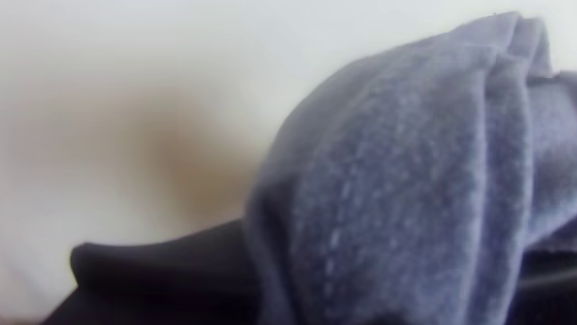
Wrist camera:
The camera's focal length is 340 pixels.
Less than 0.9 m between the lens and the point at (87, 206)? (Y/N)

Y

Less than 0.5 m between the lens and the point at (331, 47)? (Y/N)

Y

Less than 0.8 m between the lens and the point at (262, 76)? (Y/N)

Y

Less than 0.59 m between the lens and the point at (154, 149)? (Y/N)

Y

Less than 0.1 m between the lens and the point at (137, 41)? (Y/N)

N

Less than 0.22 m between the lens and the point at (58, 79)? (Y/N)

N

